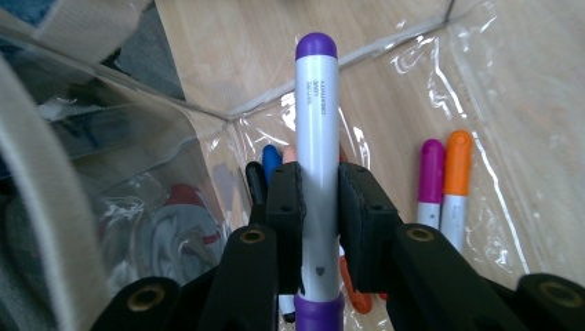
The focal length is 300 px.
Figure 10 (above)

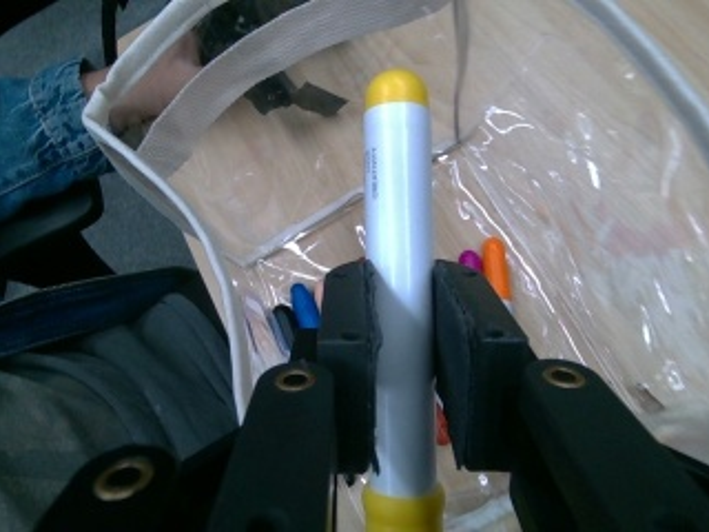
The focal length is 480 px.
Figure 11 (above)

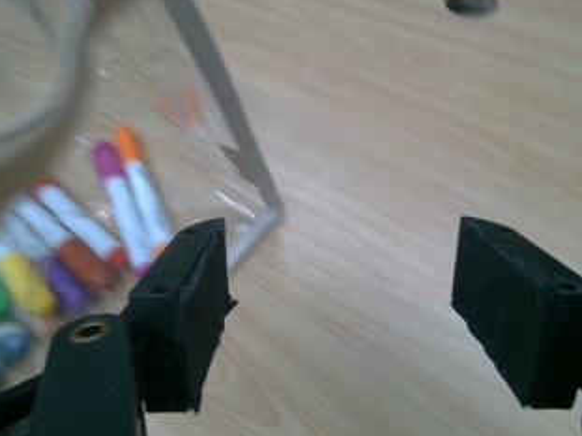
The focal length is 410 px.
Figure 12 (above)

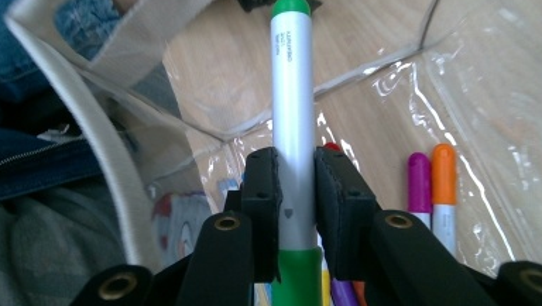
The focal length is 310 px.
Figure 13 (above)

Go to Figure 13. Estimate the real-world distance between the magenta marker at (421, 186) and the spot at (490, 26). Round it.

around 15 cm

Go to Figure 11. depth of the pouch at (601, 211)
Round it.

around 35 cm

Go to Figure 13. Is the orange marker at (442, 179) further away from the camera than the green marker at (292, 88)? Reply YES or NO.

YES

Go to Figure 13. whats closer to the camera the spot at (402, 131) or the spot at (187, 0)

the spot at (187, 0)

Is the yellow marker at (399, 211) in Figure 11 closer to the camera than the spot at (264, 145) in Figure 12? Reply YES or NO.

YES

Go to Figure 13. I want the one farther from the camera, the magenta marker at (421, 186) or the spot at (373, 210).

the magenta marker at (421, 186)

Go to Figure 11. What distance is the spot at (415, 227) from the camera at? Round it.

around 12 cm

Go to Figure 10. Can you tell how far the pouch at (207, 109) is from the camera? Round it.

around 28 cm

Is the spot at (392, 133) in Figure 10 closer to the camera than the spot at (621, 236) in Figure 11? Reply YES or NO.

YES

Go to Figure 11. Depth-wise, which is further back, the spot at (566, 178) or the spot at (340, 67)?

the spot at (340, 67)

